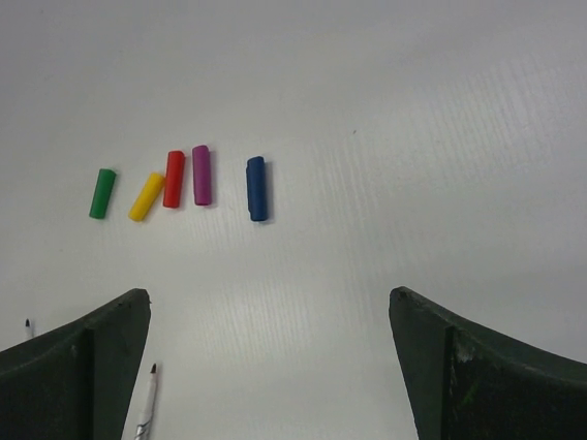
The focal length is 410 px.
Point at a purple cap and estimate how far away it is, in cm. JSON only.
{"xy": [201, 152], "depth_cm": 28.8}
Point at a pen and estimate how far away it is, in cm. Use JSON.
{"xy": [144, 428], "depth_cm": 29.5}
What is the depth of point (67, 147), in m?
0.365
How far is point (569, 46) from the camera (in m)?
0.202
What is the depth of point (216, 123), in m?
0.295
